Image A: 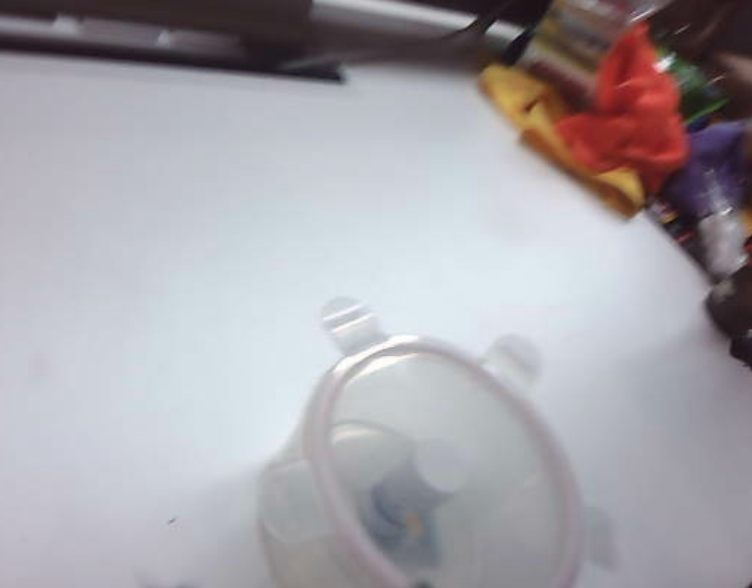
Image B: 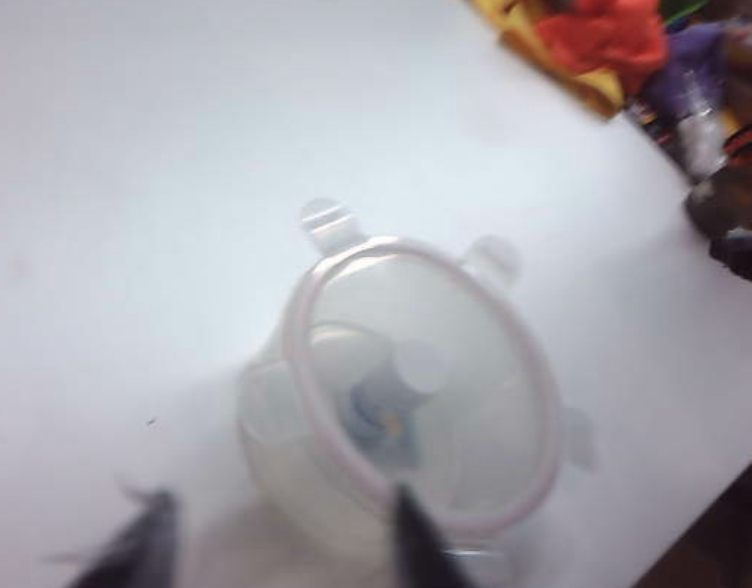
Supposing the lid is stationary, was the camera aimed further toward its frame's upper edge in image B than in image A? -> No
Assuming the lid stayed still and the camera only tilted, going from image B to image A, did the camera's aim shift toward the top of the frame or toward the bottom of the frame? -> Toward the top of the frame
